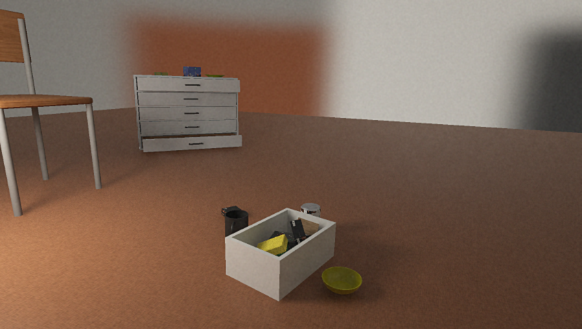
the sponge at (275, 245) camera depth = 96.1 cm
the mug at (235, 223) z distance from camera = 116.5 cm
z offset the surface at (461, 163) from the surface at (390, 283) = 152.7 cm
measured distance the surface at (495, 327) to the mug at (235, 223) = 80.8 cm
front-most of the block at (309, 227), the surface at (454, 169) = the block at (309, 227)
